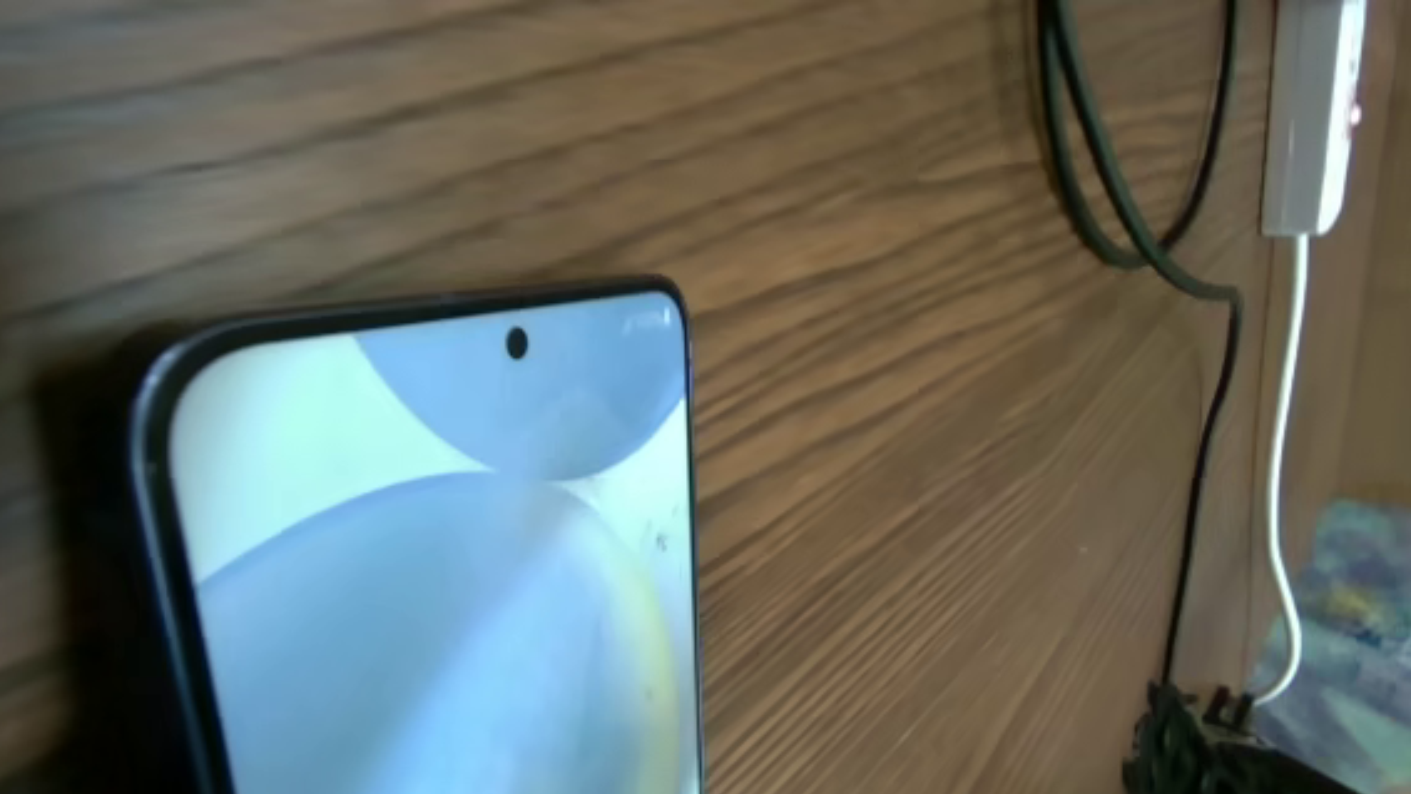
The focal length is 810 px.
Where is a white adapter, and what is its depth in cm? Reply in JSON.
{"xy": [1315, 115], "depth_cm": 36.2}
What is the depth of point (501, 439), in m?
0.09
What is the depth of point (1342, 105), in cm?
36.7
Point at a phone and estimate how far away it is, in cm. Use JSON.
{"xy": [414, 459], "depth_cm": 8.5}
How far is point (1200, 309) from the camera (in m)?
0.34
